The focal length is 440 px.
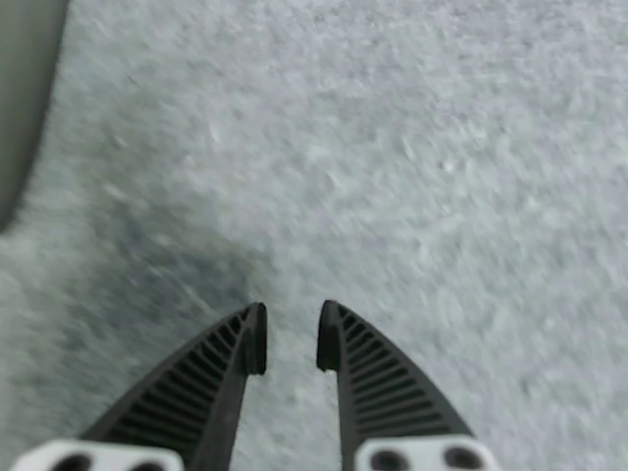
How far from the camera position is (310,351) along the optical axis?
175 millimetres

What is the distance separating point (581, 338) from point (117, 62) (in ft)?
0.779

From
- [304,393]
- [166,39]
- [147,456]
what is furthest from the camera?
[166,39]

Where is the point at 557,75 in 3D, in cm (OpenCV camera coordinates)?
(10.3, -7.0, 19.3)

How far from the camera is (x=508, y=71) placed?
196 millimetres

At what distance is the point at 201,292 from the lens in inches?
7.28

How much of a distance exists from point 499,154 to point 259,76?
113mm

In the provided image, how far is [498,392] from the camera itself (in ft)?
0.540

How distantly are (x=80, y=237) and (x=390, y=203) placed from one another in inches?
5.36

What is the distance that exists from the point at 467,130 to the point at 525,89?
32 millimetres

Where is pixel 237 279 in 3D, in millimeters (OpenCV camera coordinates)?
(-35, 18, 185)

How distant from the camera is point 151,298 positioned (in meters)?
0.187

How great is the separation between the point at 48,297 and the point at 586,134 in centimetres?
23.8

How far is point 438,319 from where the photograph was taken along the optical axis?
17.3cm

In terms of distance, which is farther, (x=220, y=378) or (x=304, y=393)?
(x=304, y=393)

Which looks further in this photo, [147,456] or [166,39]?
[166,39]

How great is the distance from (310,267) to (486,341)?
74 millimetres

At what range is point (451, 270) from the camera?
0.177 metres

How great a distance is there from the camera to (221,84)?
0.208 m

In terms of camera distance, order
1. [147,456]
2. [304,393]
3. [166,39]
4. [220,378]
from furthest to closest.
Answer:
[166,39] → [304,393] → [220,378] → [147,456]

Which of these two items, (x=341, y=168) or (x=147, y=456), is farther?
(x=341, y=168)

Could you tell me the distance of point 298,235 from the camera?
186 mm

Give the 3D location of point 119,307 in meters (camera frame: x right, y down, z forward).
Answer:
(-0.085, 0.030, 0.187)
